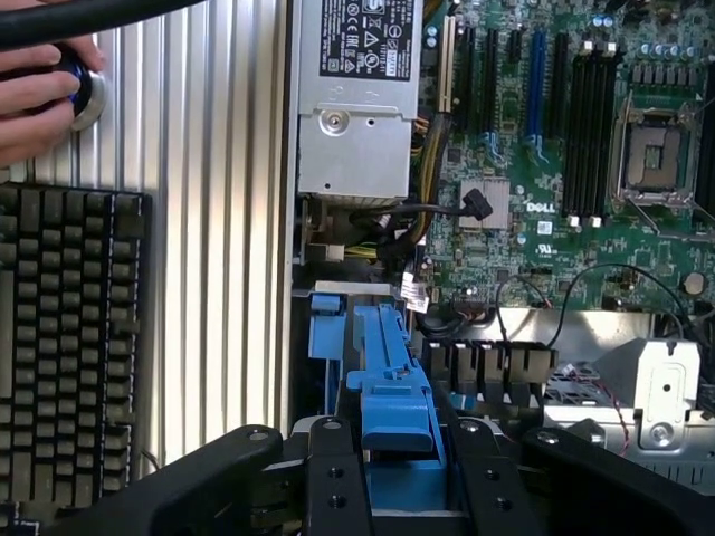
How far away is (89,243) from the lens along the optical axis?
376mm

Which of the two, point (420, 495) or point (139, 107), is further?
point (139, 107)

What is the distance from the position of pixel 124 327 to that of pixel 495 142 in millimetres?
372

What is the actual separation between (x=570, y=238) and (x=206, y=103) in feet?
1.18

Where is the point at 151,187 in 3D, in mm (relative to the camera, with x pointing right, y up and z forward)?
(-193, 80, 409)

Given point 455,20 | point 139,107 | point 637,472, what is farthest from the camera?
point 139,107

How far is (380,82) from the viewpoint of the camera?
24.1cm

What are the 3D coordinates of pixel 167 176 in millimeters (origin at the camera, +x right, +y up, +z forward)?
(-178, 90, 409)

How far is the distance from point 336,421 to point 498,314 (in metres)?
0.32

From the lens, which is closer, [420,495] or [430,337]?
[420,495]

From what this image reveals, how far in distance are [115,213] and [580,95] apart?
1.394 ft

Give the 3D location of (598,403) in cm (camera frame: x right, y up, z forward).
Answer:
(18.9, -10.3, 34.1)

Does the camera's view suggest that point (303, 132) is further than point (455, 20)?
No

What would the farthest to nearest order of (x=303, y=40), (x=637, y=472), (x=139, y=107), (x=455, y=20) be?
(x=139, y=107), (x=455, y=20), (x=303, y=40), (x=637, y=472)

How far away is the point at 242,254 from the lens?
41.6 cm

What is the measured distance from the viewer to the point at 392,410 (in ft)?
0.37

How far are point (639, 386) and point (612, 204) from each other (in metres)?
0.17

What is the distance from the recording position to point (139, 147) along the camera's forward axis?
406 mm

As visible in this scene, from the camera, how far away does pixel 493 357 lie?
0.33 m

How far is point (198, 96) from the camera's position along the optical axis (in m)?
0.40

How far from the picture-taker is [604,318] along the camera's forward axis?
16.72 inches

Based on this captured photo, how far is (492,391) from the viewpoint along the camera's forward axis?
13.10 inches
